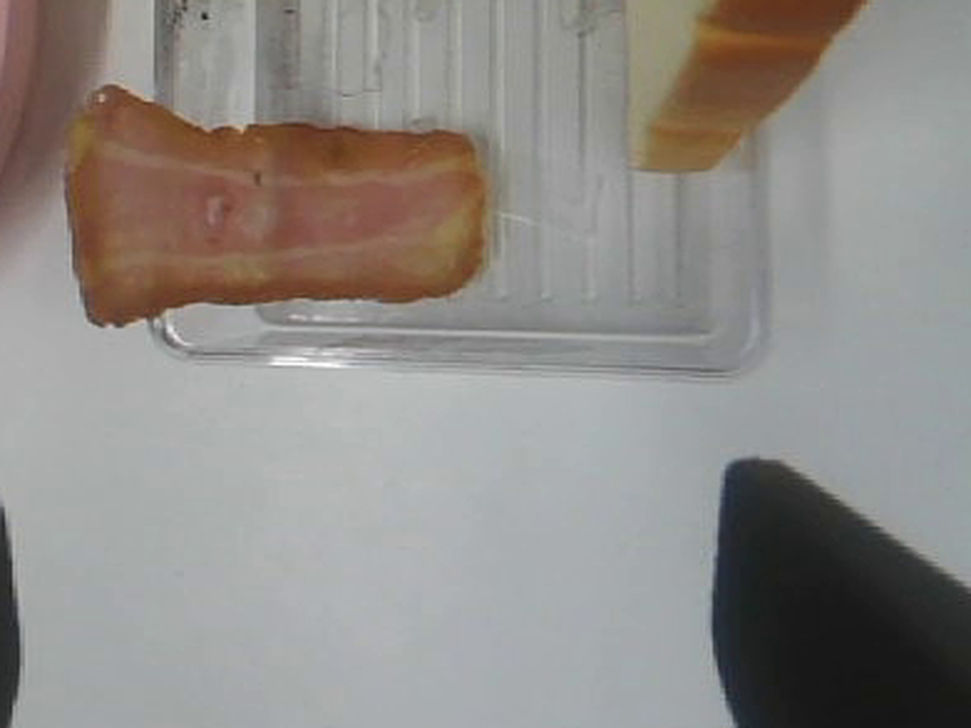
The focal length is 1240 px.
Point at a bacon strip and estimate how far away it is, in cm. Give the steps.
Location: (284, 212)
Edges: (68, 206), (485, 206)
Apparent size = 485 − 68 = 417 px
Physical size ≈ 10.0 cm
Distance from the camera = focal length × physical size / apparent size = 1240 × 10.0 / 417 = 29.7 cm
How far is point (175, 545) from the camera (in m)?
0.332
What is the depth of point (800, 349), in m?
0.295
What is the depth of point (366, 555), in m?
0.319
